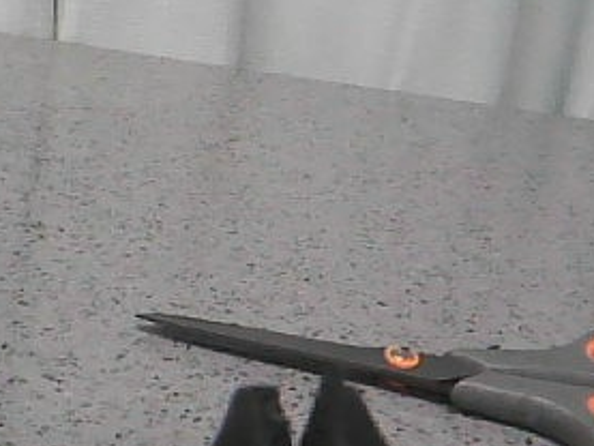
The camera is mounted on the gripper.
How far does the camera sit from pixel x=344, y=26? approx. 62.2 cm
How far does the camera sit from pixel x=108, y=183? approx. 42.6 cm
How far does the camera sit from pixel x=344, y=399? approx. 10.9 cm
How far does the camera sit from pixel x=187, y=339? approx. 32.6 cm
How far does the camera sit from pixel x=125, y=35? approx. 60.0 cm
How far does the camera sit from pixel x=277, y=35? approx. 63.2 cm
